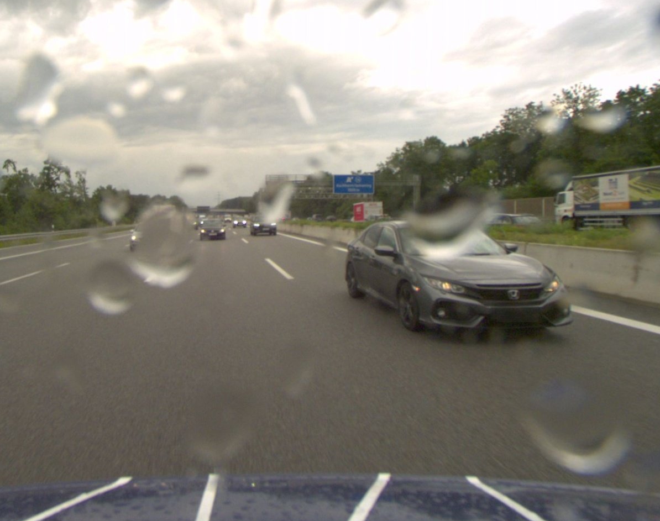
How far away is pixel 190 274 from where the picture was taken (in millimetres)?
14156

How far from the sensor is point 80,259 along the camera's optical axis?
19249 millimetres

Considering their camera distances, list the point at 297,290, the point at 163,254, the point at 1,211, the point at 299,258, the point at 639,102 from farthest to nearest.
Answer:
the point at 639,102
the point at 1,211
the point at 163,254
the point at 299,258
the point at 297,290

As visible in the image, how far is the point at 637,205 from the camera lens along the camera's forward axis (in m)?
34.7

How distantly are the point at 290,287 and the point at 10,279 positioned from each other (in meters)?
8.19

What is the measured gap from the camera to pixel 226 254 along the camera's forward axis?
21.4 meters

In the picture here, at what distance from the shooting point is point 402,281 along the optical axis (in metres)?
9.25

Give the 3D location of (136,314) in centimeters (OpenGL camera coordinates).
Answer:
(-344, -94, -826)

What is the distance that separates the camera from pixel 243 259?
18.7 meters

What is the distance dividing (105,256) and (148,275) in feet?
27.4

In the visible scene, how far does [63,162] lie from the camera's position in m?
60.6

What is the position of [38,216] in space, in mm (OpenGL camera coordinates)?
(-30449, 4395, -46551)

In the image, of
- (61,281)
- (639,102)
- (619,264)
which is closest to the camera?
(619,264)

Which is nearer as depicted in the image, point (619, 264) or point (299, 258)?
point (619, 264)

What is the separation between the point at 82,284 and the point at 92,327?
5.36 metres

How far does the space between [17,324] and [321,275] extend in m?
6.82

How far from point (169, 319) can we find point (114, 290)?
152 inches

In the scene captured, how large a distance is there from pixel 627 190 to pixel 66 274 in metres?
33.4

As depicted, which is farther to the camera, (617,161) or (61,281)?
(617,161)

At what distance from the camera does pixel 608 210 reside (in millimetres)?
37039

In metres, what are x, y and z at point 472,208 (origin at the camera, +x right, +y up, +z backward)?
(17.44, 7.23, -73.54)

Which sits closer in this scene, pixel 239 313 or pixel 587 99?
pixel 239 313

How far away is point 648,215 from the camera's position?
3420cm
